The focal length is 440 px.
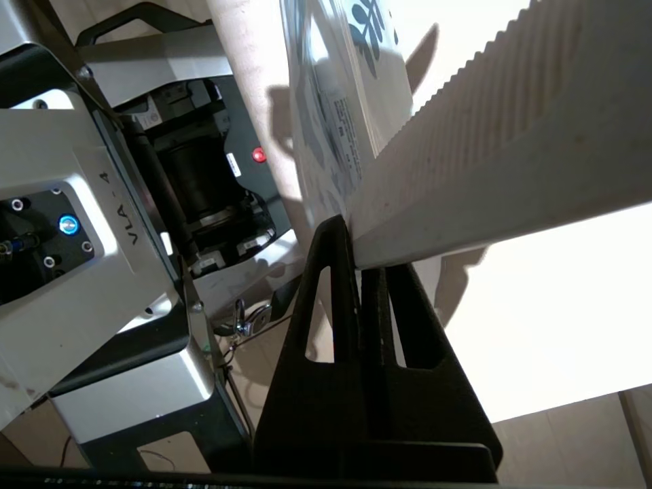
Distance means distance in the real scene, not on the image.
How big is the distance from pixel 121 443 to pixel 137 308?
150 millimetres

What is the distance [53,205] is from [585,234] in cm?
39.0

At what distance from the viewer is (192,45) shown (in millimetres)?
717

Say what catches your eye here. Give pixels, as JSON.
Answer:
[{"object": "bag", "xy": [342, 122]}, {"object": "comb", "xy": [525, 136]}]

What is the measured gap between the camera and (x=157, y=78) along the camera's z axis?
0.729 metres

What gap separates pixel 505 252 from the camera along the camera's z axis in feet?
0.772

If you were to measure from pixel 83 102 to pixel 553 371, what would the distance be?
385mm

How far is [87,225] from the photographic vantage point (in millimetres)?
323

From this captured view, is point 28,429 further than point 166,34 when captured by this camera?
Yes

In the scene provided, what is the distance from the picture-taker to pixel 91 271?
0.278m

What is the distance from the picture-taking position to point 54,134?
0.294 m

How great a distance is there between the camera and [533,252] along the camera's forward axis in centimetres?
23.4

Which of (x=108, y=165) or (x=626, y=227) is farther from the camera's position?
(x=108, y=165)

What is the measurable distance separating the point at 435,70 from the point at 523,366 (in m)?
0.168

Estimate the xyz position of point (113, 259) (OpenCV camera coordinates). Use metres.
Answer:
(-0.152, 0.010, 0.308)

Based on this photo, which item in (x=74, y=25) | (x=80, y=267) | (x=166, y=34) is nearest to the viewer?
(x=80, y=267)

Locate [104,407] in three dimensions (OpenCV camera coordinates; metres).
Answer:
(-0.191, 0.140, 0.370)

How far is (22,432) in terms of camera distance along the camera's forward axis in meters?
1.261
